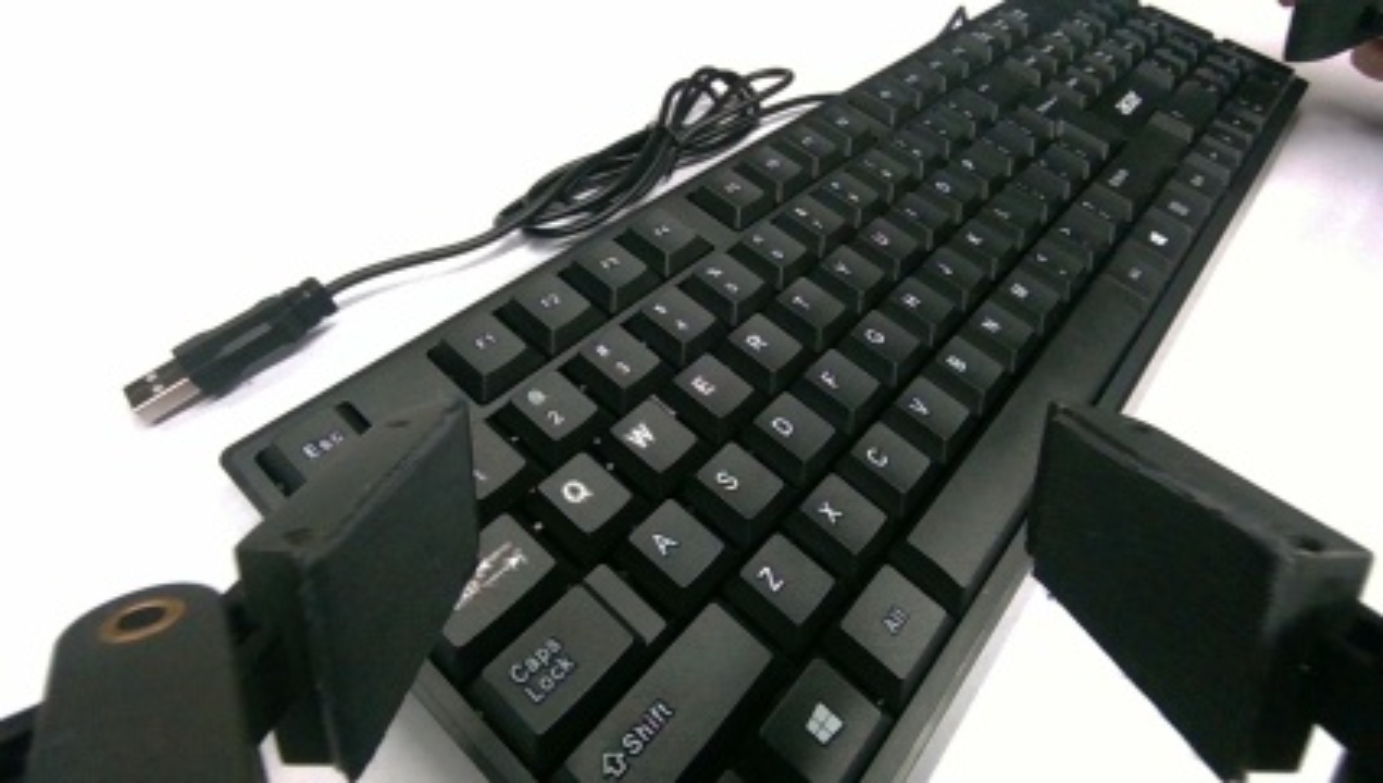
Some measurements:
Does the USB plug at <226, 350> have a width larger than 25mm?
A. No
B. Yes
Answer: A
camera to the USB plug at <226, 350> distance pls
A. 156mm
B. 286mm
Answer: A
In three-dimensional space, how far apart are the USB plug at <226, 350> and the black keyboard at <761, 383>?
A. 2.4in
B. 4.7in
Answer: B
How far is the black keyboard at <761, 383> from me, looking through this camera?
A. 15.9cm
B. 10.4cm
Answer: A
